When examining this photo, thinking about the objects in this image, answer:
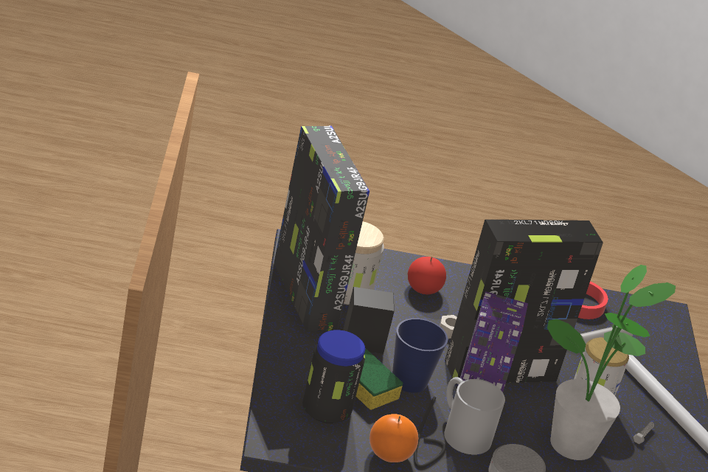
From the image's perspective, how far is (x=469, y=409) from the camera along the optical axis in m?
2.515

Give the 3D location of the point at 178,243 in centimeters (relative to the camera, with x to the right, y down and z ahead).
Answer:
(-48.7, 2.2, 449.9)

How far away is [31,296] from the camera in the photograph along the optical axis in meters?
4.181

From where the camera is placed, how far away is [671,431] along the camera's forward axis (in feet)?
8.876

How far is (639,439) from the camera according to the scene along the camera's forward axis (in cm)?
265.6

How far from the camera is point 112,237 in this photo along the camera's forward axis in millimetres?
4465

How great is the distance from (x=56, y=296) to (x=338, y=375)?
6.116ft

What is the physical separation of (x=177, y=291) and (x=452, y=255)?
85.8 centimetres

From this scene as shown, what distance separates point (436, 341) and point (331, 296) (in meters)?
0.194

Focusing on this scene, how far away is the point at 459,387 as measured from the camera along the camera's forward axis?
100.28 inches

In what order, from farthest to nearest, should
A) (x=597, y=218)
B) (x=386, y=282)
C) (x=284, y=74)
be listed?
(x=284, y=74) > (x=597, y=218) > (x=386, y=282)

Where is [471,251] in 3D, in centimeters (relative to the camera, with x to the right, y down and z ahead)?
(34.5, 4.6, 474.6)

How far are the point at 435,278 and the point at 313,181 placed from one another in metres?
0.320

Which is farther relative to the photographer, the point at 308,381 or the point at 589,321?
the point at 589,321

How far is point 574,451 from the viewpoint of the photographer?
2.585 metres

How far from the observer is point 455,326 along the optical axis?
2702 millimetres

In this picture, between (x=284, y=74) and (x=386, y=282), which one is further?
(x=284, y=74)
